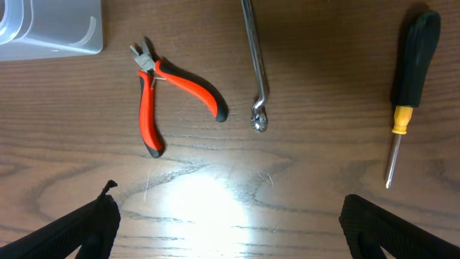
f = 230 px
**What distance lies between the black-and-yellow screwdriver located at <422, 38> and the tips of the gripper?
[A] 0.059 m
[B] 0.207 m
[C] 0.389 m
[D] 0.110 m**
[B]

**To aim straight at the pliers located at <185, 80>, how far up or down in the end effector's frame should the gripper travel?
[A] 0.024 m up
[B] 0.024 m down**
[A]

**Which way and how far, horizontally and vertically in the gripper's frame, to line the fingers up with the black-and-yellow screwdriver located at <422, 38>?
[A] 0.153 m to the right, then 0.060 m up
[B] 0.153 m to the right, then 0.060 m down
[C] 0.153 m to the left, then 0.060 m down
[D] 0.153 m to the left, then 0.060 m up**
[A]

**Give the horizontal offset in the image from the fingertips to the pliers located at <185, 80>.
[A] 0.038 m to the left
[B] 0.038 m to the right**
[A]

